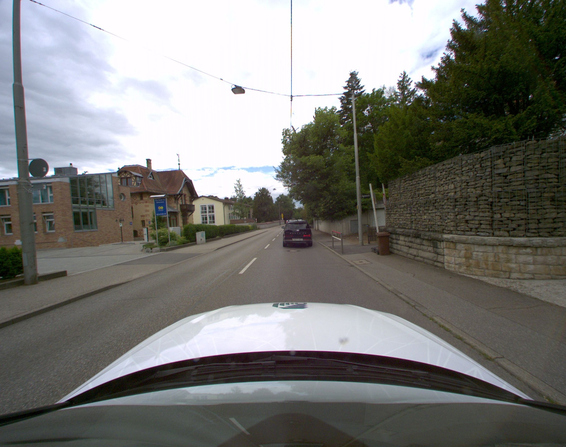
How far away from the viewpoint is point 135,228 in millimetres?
27900

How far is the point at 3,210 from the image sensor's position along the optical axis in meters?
17.9

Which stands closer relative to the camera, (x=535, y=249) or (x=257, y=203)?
(x=535, y=249)

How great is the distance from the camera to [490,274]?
15.6 ft

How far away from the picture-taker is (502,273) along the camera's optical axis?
4.62 meters

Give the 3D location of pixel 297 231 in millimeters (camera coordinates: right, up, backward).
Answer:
(632, -546, -12230)

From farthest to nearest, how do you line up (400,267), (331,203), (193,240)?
(331,203)
(193,240)
(400,267)

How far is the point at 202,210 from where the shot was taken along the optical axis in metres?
61.7

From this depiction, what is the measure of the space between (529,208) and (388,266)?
11.1 feet

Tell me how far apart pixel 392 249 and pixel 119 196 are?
28.7m

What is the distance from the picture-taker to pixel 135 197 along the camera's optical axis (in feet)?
91.4

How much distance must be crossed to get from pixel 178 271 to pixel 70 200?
18.3 m

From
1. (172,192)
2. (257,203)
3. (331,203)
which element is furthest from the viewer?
(257,203)

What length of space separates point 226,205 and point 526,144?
63.7m

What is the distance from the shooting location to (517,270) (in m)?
4.45

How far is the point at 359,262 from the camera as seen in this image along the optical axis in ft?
24.9

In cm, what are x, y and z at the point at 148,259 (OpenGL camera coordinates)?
(-722, -193, -1102)

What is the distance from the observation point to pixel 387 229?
28.8 feet

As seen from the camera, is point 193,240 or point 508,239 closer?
point 508,239

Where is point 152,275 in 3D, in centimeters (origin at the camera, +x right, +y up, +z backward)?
(-485, -189, -761)

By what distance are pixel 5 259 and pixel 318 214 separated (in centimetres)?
1680

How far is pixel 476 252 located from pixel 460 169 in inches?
83.0

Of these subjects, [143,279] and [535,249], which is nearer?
[535,249]
